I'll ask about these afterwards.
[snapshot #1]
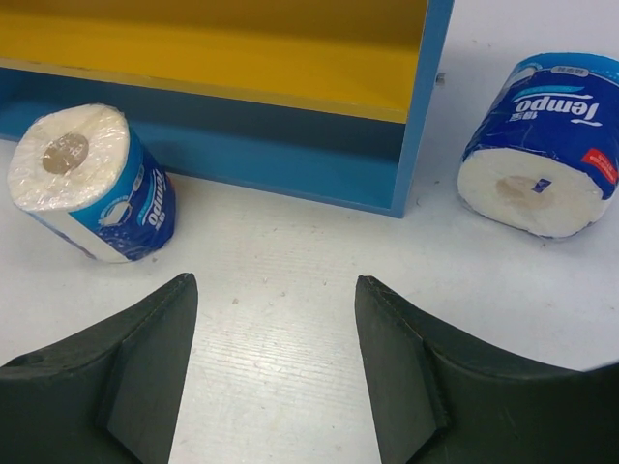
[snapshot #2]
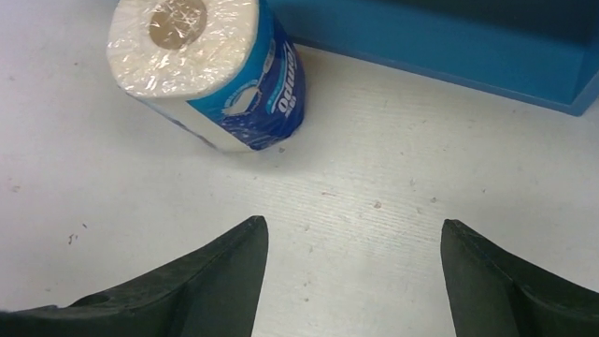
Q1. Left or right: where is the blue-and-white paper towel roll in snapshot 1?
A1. Right

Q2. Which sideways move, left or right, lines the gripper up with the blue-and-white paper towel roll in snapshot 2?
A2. Left

